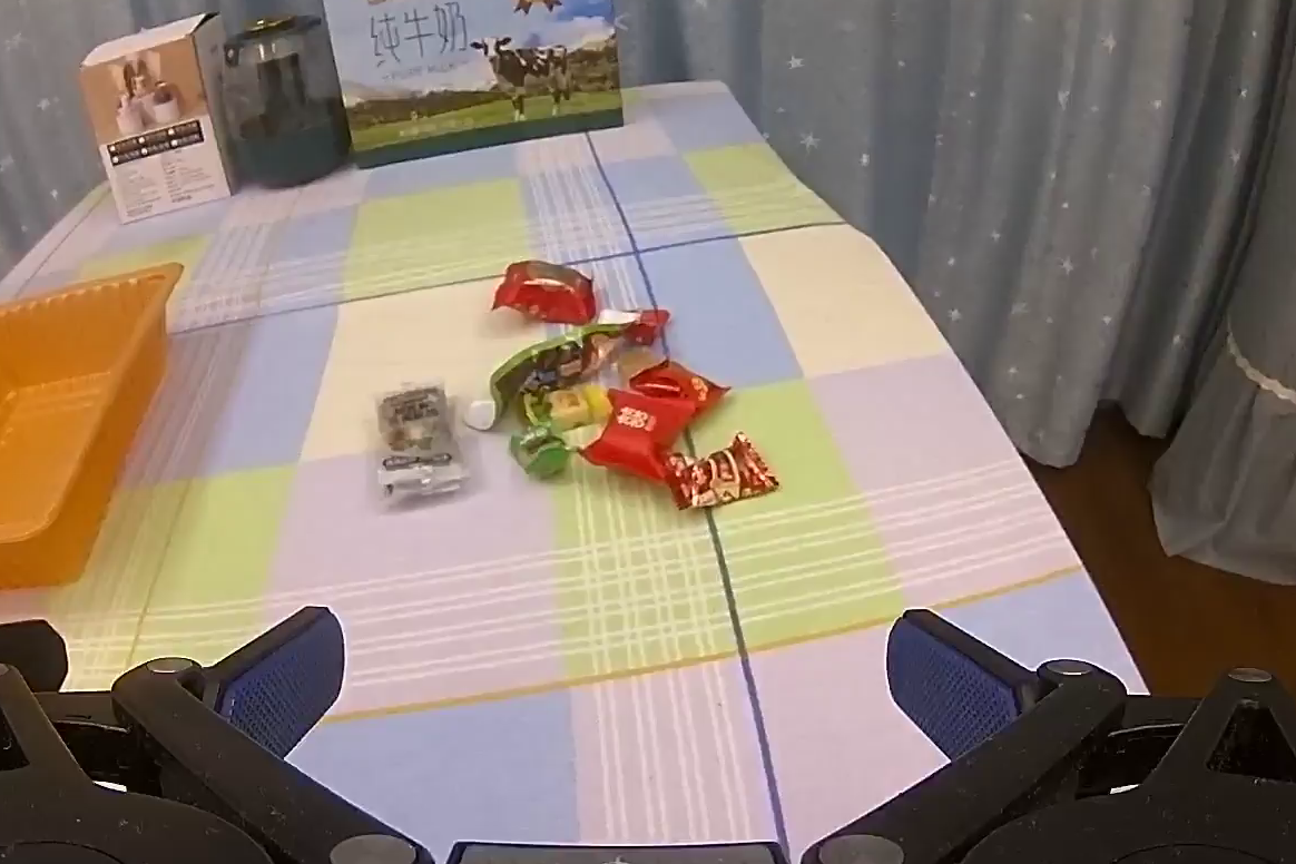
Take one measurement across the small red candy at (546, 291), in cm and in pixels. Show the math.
Actual size ≈ 6.3 cm
Opposite edges: (501, 281), (596, 302)
Apparent size = sqrt((596 - 501)^2 + (302 - 281)^2) = 97 px
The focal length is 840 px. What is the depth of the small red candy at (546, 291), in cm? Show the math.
Depth = focal length * actual size / apparent size = 840 * 6.3 / 97 = 54.6 cm
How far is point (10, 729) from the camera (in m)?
0.063
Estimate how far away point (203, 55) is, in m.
0.707
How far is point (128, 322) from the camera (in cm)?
53.7
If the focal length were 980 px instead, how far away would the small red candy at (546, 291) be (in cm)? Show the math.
Depth = focal length * actual size / apparent size = 980 * 6.3 / 97 = 63.6 cm
